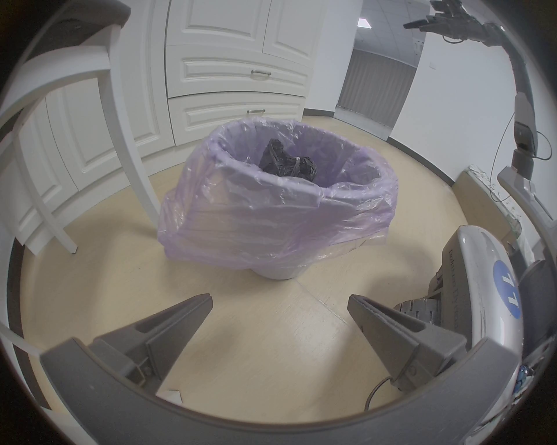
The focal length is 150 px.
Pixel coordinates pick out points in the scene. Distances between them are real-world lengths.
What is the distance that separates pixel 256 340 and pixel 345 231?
23.3 cm

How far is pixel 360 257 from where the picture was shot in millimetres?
359

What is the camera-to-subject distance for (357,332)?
0.780 ft

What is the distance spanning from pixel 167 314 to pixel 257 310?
22.9 cm

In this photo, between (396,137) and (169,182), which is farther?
(396,137)

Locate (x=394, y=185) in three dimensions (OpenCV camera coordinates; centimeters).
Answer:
(13.3, -4.3, 14.3)

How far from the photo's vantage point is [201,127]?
0.505 m

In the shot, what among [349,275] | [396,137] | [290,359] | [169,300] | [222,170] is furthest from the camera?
[396,137]

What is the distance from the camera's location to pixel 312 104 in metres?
1.607

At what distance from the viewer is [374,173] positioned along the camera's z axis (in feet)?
0.556

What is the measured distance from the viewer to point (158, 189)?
42.8cm

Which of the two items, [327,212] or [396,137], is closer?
[327,212]

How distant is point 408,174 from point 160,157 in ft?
5.068

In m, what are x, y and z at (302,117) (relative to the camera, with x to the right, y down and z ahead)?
(0.289, -1.256, 1.539)

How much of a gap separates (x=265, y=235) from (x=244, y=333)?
0.207 m

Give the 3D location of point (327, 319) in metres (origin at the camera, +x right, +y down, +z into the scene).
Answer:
(0.096, 0.187, 0.254)

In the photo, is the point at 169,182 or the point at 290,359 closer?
the point at 290,359

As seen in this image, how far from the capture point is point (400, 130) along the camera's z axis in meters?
1.416

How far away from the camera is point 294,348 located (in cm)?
21.4

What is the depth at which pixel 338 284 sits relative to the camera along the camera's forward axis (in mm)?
305

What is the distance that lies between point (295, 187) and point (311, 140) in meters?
0.204

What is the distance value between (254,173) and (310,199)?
0.045m

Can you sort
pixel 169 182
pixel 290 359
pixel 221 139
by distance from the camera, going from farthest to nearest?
pixel 169 182, pixel 290 359, pixel 221 139
